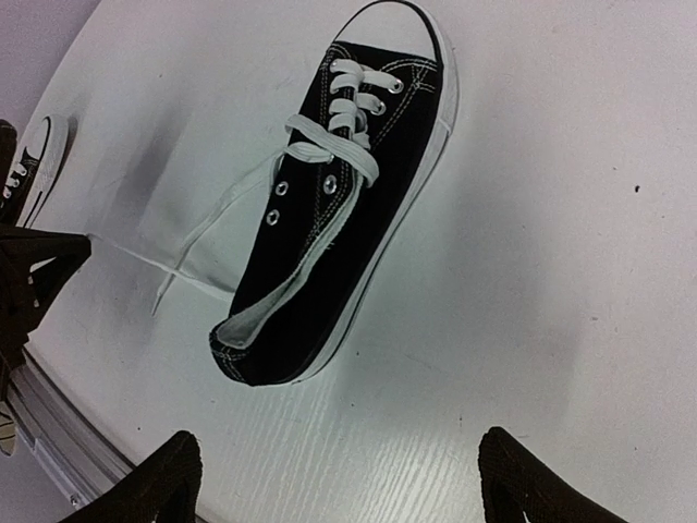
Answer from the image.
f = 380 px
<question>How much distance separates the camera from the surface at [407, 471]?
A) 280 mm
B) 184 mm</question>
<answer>B</answer>
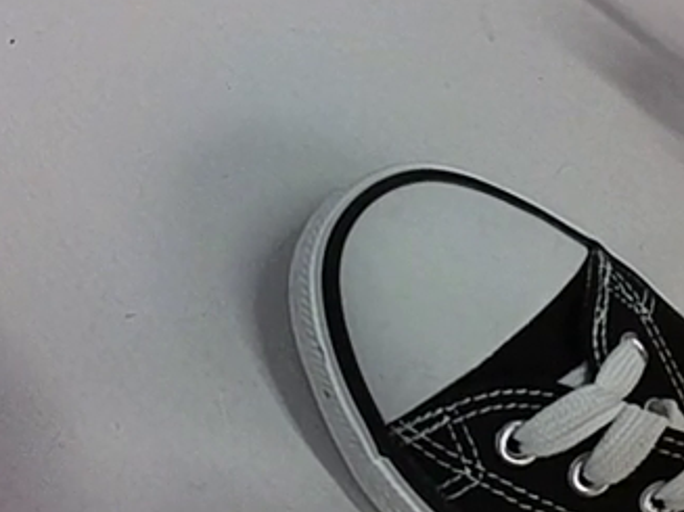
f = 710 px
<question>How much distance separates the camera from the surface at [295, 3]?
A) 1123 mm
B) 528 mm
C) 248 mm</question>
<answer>C</answer>
